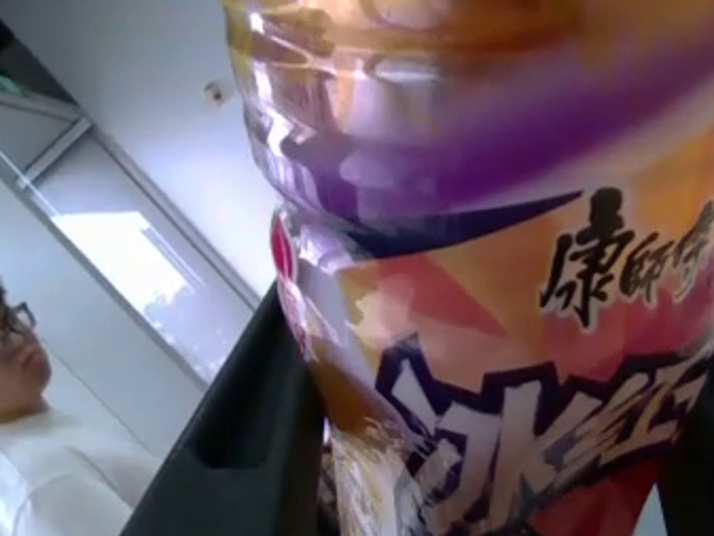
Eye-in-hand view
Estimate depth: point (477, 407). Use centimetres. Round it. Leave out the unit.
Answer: 8
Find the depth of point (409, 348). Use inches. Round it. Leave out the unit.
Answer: 3
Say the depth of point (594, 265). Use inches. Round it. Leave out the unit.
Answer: 3
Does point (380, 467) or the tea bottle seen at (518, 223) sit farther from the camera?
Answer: point (380, 467)
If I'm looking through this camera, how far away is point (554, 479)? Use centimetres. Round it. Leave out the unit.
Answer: 8
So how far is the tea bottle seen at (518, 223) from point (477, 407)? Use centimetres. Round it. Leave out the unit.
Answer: 2
